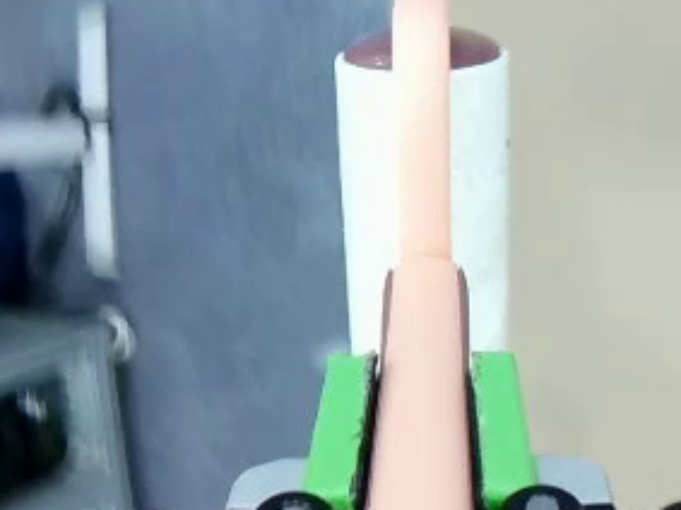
Please tell me the depth of the point at (x=181, y=333) as seen from the camera. No need to be exact.
1.6 metres

Which is closer to the camera if you compare the lint roller at (x=422, y=147) and the point at (x=22, y=42)?
The lint roller at (x=422, y=147)

depth check: the point at (x=535, y=176) beyond the point at (x=32, y=501)?
No

